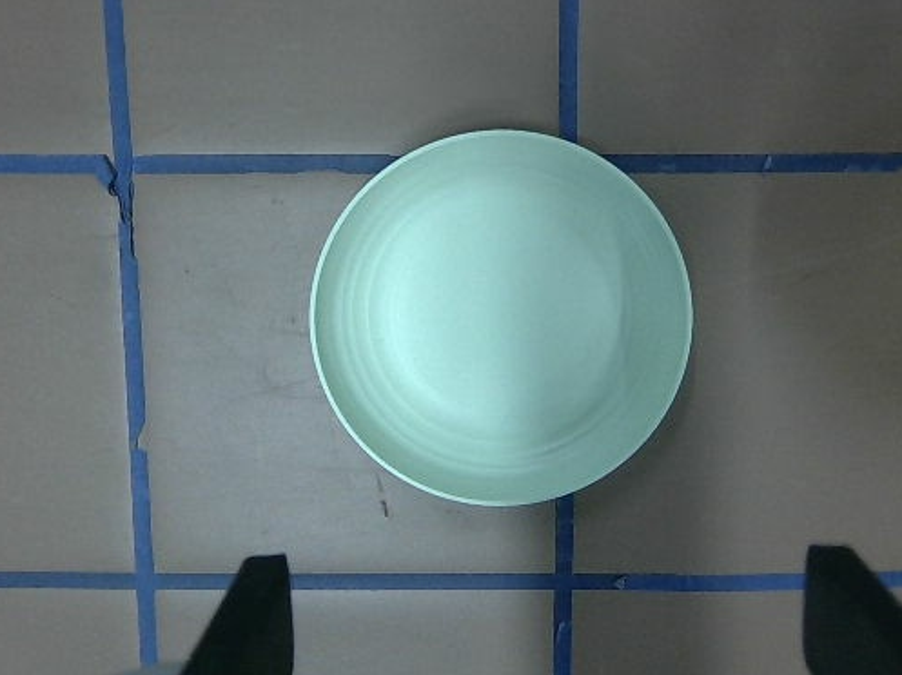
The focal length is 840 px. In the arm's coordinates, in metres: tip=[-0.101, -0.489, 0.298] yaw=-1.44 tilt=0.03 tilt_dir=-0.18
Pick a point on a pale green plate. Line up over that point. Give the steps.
Pale green plate: pixel (501, 314)
Going straight down, the gripper lands at: (499, 331)
Gap right in the picture ~ 0.001 m
Gap up in the picture ~ 0.009 m
Picture right, in the arm's axes = (cos(yaw), sin(yaw)) = (cos(-1.44), sin(-1.44)) = (0.130, -0.991)
Picture up, in the arm's axes = (-sin(yaw), cos(yaw)) = (0.991, 0.130)
Move = gap right * picture right + gap up * picture up = 0.001 * (0.130, -0.991) + 0.009 * (0.991, 0.130) = (0.009, 0.000) m
New position = tip + move = (-0.101, -0.489) + (0.009, 0.000) = (-0.092, -0.489) m
Distance to move = sqrt(0.009**2 + 0.000**2) = 0.009 m
Lined up already (within 0.02 m)? 0.009 < 0.02, so yes
